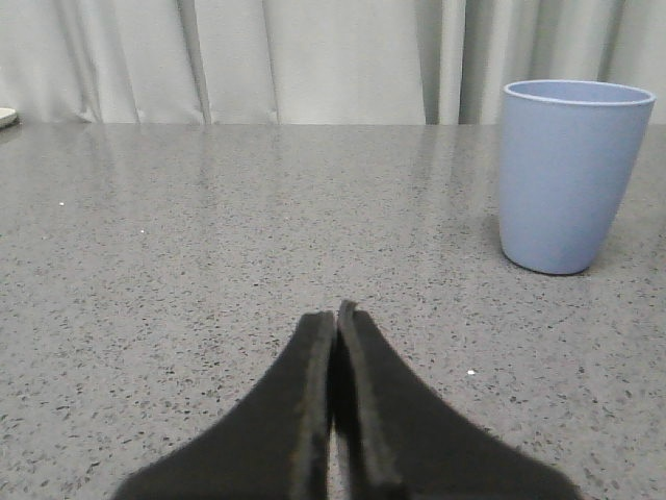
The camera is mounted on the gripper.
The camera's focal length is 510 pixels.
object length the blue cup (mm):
120
